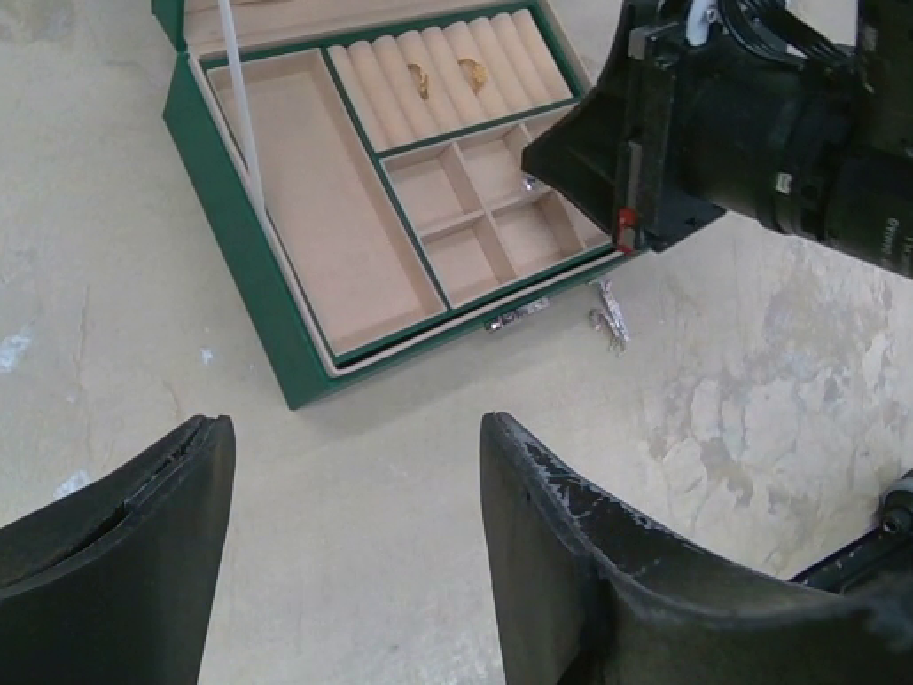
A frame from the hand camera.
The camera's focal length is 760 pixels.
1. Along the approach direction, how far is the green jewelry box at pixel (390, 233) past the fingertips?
0.20 meters.
